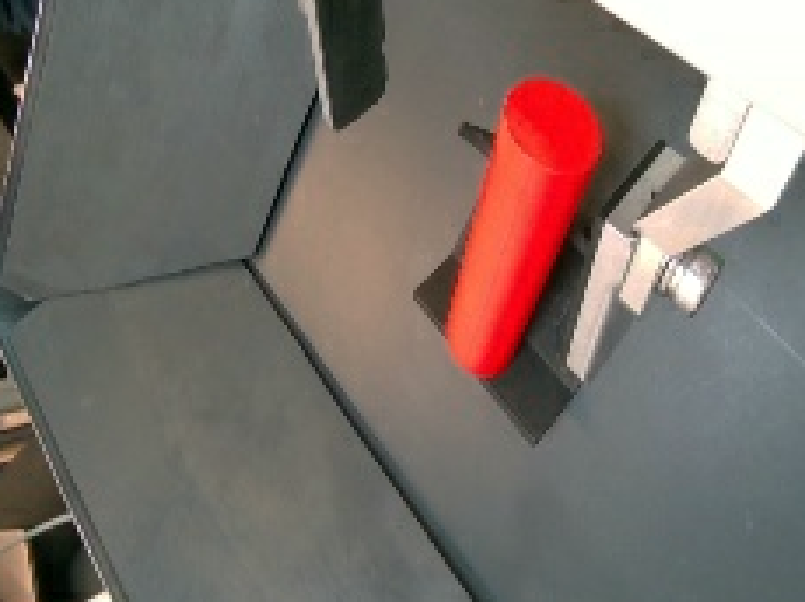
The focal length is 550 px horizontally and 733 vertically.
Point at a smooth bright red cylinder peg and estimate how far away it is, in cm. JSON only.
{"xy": [547, 141], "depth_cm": 25.6}
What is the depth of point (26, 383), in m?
0.492
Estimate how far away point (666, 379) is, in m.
0.351
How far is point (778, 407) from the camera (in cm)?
31.9
